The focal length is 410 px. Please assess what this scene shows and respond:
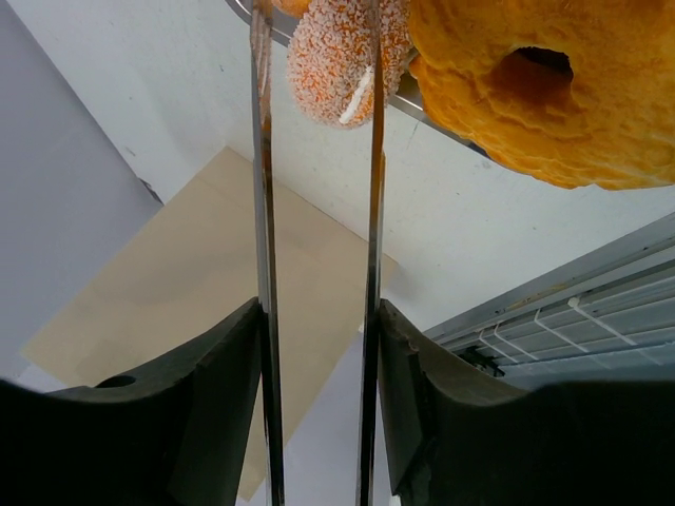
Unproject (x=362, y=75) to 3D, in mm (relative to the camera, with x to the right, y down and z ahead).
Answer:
(13, -95, 212)

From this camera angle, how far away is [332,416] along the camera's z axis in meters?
0.994

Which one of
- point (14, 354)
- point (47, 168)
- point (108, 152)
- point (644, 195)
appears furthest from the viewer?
point (14, 354)

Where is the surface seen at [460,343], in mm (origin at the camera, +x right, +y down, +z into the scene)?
(192, 131, 646)

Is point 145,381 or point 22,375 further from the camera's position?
point 22,375

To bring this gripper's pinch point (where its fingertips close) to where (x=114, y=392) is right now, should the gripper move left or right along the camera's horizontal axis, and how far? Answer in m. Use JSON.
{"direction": "left", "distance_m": 0.028}

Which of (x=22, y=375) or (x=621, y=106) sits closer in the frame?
(x=621, y=106)

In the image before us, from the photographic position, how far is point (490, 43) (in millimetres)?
159

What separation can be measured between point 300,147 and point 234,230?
5.75 inches

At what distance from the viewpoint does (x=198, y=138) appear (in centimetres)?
54.4

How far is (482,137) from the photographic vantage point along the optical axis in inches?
8.36

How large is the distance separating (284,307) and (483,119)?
0.344 m

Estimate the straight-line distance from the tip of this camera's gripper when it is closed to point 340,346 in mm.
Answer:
348

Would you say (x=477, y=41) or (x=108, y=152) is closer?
(x=477, y=41)

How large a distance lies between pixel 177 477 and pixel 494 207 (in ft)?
0.995

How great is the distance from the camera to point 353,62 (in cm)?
20.4

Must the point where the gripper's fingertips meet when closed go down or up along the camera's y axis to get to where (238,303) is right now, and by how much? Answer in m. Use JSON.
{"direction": "down", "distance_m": 0.034}

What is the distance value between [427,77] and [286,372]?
14.12 inches

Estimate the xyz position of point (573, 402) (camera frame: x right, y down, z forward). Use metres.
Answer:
(0.019, 0.012, 0.033)

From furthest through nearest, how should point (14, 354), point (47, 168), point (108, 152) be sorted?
point (14, 354) > point (108, 152) > point (47, 168)

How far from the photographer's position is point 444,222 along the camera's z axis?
38.1 cm

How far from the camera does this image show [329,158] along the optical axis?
40.1cm

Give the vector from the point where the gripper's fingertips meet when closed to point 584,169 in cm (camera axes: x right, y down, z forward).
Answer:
(11.6, -5.7, 3.2)

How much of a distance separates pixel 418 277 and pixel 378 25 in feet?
1.199

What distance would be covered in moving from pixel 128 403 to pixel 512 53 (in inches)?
7.69

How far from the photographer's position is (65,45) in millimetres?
530

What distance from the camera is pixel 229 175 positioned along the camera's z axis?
1.668 feet
